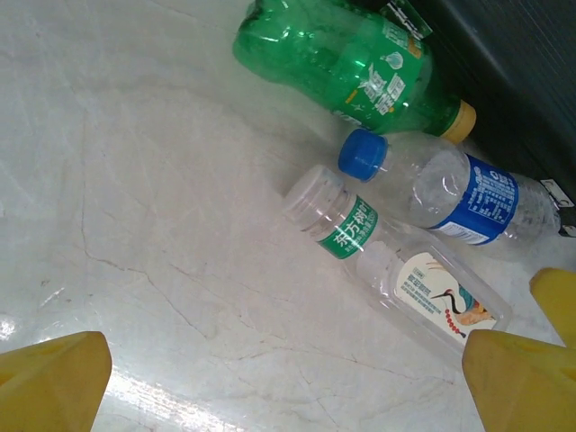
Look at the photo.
required lateral move for the green bottle @ (338,53): right
claw tip to the green label @ (348,238) distance: 124 millimetres
remaining TCP advance to the green bottle @ (338,53): 142 millimetres
the green bottle @ (338,53) above/below tool axis (wrist cam): 68 millimetres up
